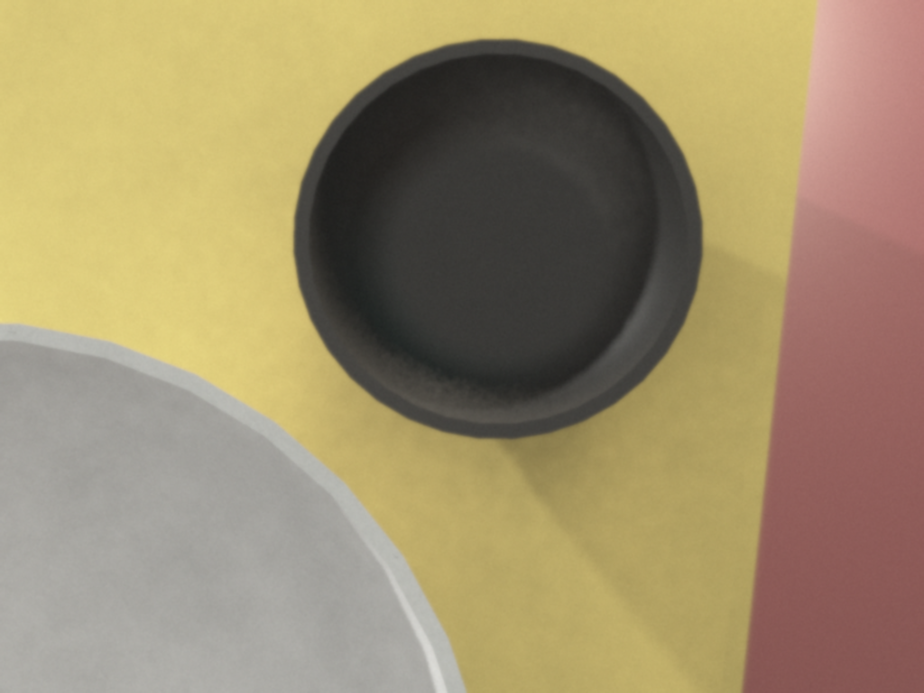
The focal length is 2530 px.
Along the optical axis, what's the offset from the bowl at pixel column 498, row 238 to the point at column 808, row 165?
=> Looks like 0.464 m.
farther from camera: the point at column 880, row 541 or the point at column 640, row 379?
=> the point at column 880, row 541
How far is it from the point at column 530, row 167 over to the bowl at pixel column 498, row 238?
=> roughly 0.016 m
The point at column 575, row 376 and the point at column 836, row 623: how much farther off is the second one?
=> 0.445 m farther.
Looking at this photo, what's the depth of the point at column 387, row 546?
=> Roughly 0.424 m.
What is the distance between the point at column 836, row 623 and the point at column 387, row 546, measured point to point?
=> Roughly 0.532 m.
